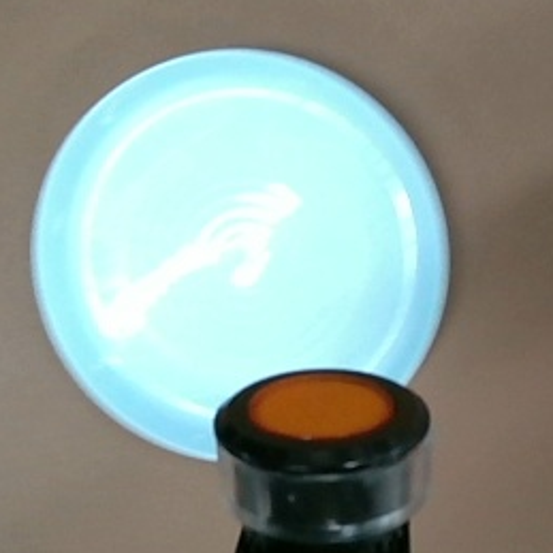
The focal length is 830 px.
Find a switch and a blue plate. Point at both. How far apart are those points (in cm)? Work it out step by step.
Switch: pixel (321, 526), depth ≈ 11.9 cm
Blue plate: pixel (240, 246), depth ≈ 37.8 cm
Offset in the image plane ≈ 8.6 cm
Depth offset = 37.8 - 11.9 = 25.9 cm
Straight-line distance = sqrt(offset in the image plane^2 + depth offset^2) = sqrt(8.6^2 + 25.9^2) = 27.3 cm
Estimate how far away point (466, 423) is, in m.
0.399
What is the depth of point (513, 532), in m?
0.409
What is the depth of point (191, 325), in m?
0.385
